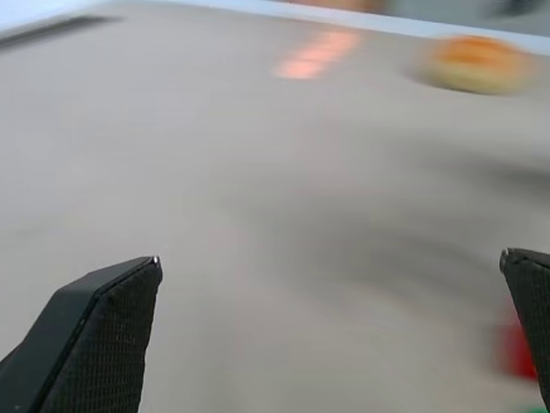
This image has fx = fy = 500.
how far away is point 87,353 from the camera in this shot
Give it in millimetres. roughly 67 millimetres
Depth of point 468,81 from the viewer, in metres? roughly 0.497 metres
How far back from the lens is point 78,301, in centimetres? roughly 7.4 centimetres
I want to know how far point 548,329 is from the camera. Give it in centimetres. roughly 8.3 centimetres
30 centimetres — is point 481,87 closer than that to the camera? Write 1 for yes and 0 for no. 0
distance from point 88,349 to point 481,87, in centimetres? roughly 50.5 centimetres
